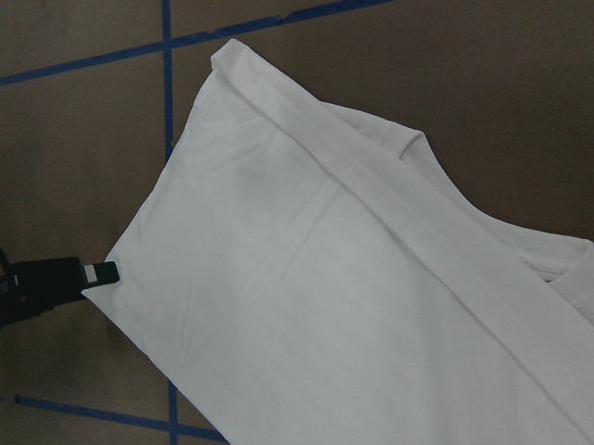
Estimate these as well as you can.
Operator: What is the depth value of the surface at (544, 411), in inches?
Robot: 12.5
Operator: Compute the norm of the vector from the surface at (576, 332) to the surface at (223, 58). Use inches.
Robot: 14.8
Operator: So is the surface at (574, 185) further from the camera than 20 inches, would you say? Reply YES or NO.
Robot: NO
